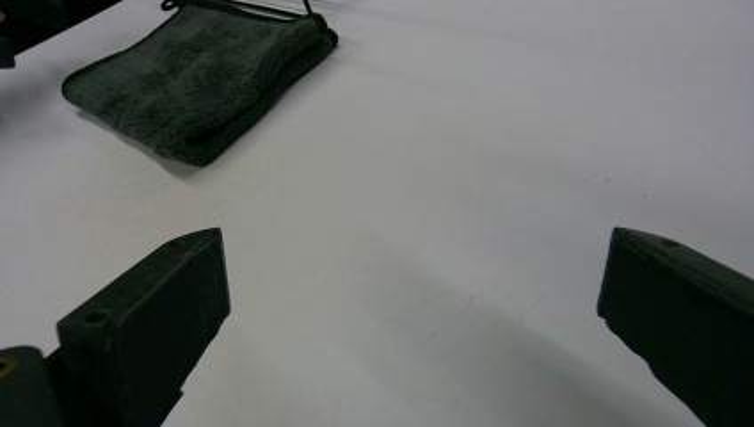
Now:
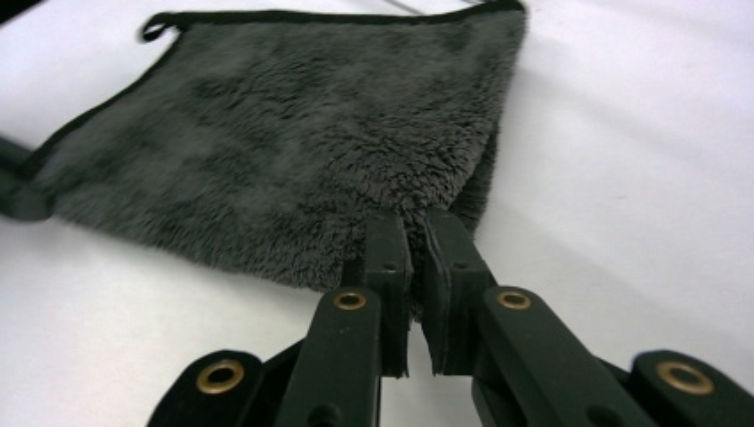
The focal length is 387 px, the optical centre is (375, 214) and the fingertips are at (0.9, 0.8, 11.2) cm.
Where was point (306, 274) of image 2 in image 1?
[173, 148]
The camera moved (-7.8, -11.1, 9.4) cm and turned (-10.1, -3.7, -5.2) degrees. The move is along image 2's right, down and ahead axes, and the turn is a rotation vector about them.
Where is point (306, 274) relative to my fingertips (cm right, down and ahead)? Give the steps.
Same point in image 1: (173, 148)
Lens distortion: small
With the camera's turn undone = (173, 148) rotated by (10.1, 3.7, 5.2) degrees = (205, 60)
Disparity in y = 60 − 274 = -214 px
Pixels from centre = 60 − 214 = -154 px
Depth = (focal length × move down − pixels from centre × move ahead) ÷ disparity = (387 × (-11.1) − (-154) × 9.4) ÷ (-214) = (-4295.7 − (-1447.6)) ÷ (-214) = -2848.1 ÷ (-214) = 13.3 cm
Right of the camera = (x − centre x) × depth ÷ focal length = (306 − 375) × 13.3 ÷ 387 = -2.4 cm
Down from the camera = (y − centre y) × depth ÷ focal length = (274 − 214) × 13.3 ÷ 387 = 2.1 cm
Offset = (right, down, depth) − fingertips = (-2.4, 2.1, 13.3) − (0.9, 0.8, 11.2) = (-3.3, 1.3, 2.1) cm
Would the fingertips close on that exact spot? no
